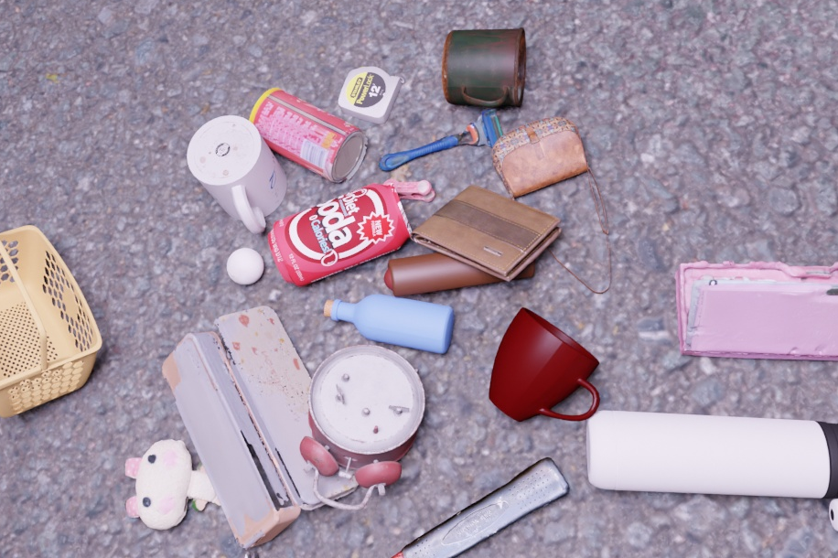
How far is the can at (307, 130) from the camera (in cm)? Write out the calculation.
Edges: (253, 108), (361, 163)
True span ≈ 13.7 cm
Span in pixels = sqrt((361 - 253)^2 + (163 - 108)^2) = 121 px
Focal length ≈ 840 px
Depth = focal length * true span / span in pixels = 840 * 13.7 / 121 = 95.1 cm
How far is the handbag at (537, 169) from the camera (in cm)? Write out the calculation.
Edges: (532, 122), (594, 294)
True span ≈ 18.8 cm
Span in pixels = sqrt((594 - 532)^2 + (294 - 122)^2) = 183 px
Depth = focal length * true span / span in pixels = 840 * 18.8 / 183 = 86.3 cm
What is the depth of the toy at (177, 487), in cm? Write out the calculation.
Edges: (127, 515), (208, 476)
True span ≈ 9.0 cm
Span in pixels = sqrt((208 - 127)^2 + (515 - 476)^2) = 90 px
Depth = focal length * true span / span in pixels = 840 * 9.0 / 90 = 84.0 cm
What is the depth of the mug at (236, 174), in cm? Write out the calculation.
Edges: (201, 126), (275, 209)
True span ≈ 12.3 cm
Span in pixels = sqrt((275 - 201)^2 + (209 - 126)^2) = 111 px
Depth = focal length * true span / span in pixels = 840 * 12.3 / 111 = 93.1 cm
